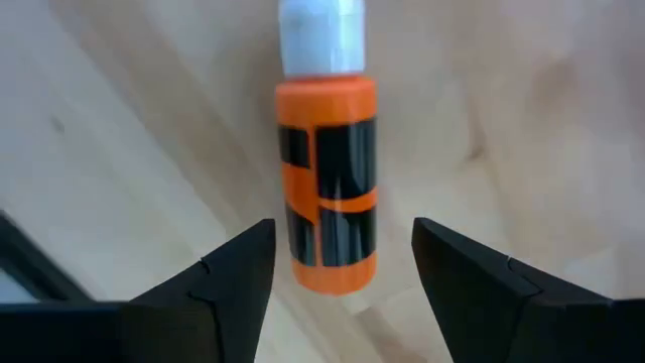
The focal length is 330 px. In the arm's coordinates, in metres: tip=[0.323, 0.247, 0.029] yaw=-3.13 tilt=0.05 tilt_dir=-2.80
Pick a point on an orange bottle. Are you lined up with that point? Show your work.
Orange bottle: pixel (326, 168)
Where the gripper would land: (352, 235)
Gap right in the picture ≈ -0.010 m
Gap up in the picture ≈ 0.026 m
Picture right, in the arm's axes = (cos(yaw), sin(yaw)) = (cos(-3.13), sin(-3.13)) = (-1.000, -0.012)
Picture up, in the arm's axes = (-sin(yaw), cos(yaw)) = (0.012, -1.000)
Move = gap right * picture right + gap up * picture up = -0.010 * (-1.000, -0.012) + 0.026 * (0.012, -1.000) = (0.010, -0.026) m
Goal = tip + move = (0.323, 0.247) + (0.010, -0.026) = (0.333, 0.221) m
Length of the move = sqrt(0.010^2 + (-0.026)^2) = 0.028 m
Lined up (within 0.02 m)? 0.028 >= 0.02, so no
